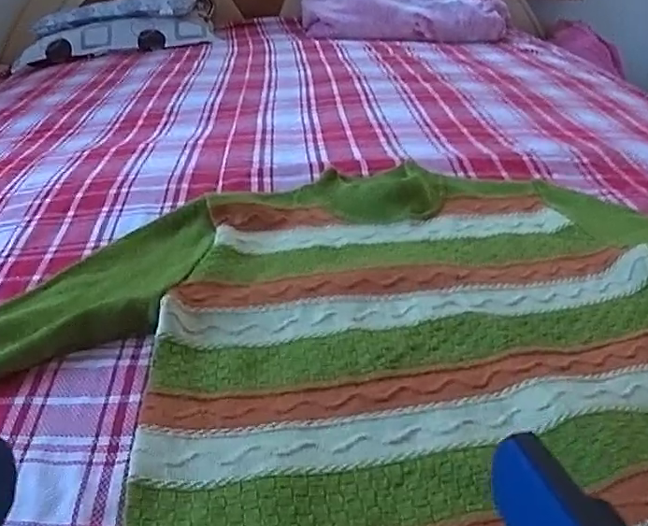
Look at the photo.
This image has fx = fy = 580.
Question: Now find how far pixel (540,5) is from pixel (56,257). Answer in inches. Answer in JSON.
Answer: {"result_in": 75}

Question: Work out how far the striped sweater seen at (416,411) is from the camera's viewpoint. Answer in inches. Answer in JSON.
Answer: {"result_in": 13}

